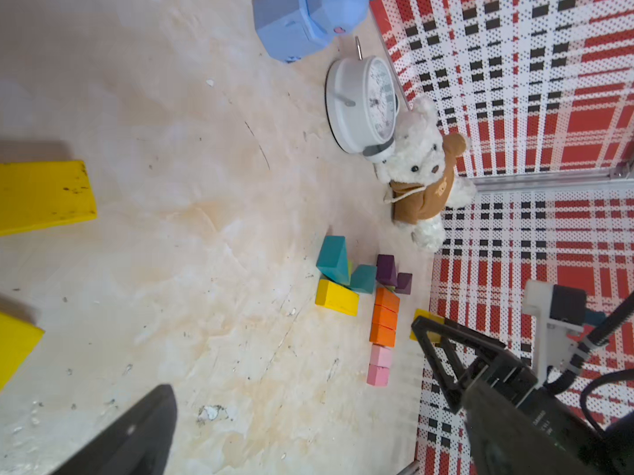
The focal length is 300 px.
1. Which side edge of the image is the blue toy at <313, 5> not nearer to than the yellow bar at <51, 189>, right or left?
left
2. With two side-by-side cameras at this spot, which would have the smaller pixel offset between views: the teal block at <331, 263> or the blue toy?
the teal block
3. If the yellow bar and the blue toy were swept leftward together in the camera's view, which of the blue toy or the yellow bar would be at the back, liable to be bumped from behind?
the blue toy
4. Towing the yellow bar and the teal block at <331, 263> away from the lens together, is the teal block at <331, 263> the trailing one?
no
